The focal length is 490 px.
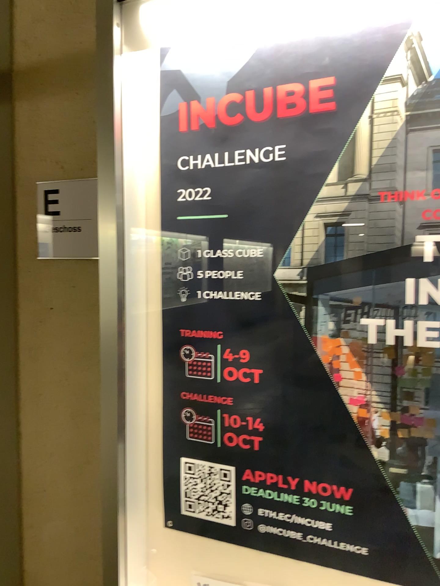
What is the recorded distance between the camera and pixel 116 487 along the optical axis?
114cm

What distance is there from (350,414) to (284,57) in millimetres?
755

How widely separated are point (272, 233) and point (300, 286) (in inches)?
5.1

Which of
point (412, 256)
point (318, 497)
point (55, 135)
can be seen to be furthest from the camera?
point (55, 135)

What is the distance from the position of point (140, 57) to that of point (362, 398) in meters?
0.91

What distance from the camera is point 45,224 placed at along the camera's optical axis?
136cm

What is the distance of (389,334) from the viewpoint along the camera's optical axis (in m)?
0.97

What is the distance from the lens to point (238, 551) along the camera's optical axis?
113cm

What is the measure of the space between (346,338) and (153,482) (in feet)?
2.02

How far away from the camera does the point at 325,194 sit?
1.00 metres

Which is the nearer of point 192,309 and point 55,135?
point 192,309

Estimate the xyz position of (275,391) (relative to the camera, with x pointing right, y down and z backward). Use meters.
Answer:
(0.12, 0.23, -1.08)

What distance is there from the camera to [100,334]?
1083 millimetres

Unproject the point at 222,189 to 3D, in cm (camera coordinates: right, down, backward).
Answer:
(1, -22, -111)

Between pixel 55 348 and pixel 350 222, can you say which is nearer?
pixel 350 222

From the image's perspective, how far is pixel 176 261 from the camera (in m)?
1.16

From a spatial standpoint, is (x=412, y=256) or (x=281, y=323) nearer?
(x=412, y=256)

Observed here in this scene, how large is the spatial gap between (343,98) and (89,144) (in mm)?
658

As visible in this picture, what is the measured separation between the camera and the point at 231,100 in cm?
108

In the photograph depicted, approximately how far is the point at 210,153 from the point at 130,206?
0.23m

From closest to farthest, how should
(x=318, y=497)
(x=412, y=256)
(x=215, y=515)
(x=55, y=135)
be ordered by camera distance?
(x=412, y=256)
(x=318, y=497)
(x=215, y=515)
(x=55, y=135)

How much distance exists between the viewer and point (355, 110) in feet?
3.19

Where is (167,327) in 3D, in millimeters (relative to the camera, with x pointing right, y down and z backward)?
(-124, 98, -1171)
